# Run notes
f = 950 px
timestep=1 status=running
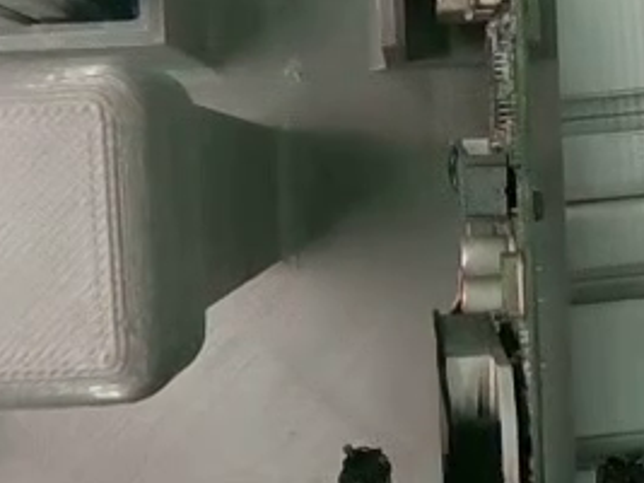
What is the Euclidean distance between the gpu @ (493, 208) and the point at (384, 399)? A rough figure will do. The gpu @ (493, 208) and the point at (384, 399) sit about 9 cm from each other.
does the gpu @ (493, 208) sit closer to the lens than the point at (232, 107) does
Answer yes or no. Yes
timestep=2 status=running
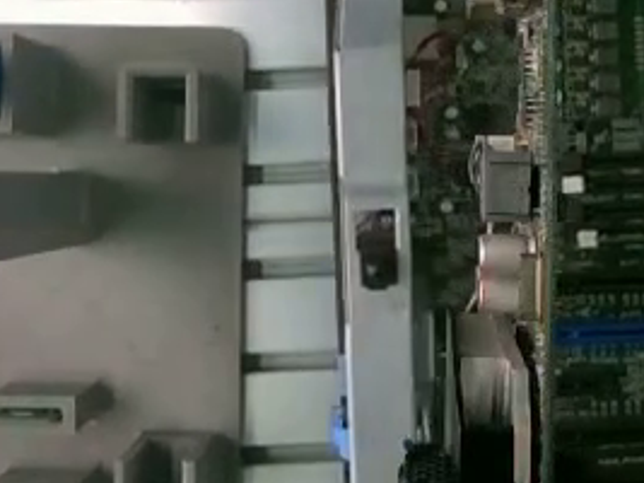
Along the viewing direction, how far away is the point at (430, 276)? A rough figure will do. The camera is separated from the point at (430, 276) by 38 cm.
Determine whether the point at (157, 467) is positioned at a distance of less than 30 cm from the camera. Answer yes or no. No
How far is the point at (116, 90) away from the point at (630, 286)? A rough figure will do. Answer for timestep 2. The Euclidean distance from the point at (116, 90) to the point at (630, 286) measures 23 cm.
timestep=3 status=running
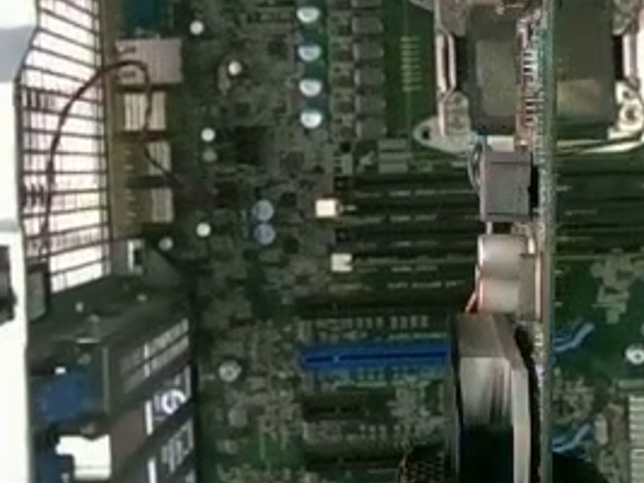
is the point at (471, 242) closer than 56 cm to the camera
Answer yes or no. Yes
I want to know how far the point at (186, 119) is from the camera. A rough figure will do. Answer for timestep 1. Looking through the camera, the point at (186, 119) is about 9 cm away.
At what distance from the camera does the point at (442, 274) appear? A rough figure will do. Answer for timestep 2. Along the camera's viewing axis, the point at (442, 274) is 38 cm out.
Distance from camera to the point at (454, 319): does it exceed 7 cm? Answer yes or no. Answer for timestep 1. Yes
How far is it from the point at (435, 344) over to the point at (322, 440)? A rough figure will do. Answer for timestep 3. The distance from the point at (435, 344) to the point at (322, 440) is 6 cm.
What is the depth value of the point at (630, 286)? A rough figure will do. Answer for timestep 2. Judging by eye, the point at (630, 286) is 37 cm from the camera.
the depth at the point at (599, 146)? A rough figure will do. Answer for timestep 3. The depth of the point at (599, 146) is 37 cm.
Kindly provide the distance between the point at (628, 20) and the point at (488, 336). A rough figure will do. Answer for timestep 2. The point at (628, 20) and the point at (488, 336) are 26 cm apart.
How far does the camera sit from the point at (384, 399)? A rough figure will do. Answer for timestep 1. From the lens, the point at (384, 399) is about 22 cm away.
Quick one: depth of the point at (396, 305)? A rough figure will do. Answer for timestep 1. Along the camera's viewing axis, the point at (396, 305) is 22 cm out.
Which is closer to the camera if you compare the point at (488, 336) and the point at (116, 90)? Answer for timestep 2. Looking at the point at (488, 336) and the point at (116, 90), what sits nearer the lens is the point at (488, 336).
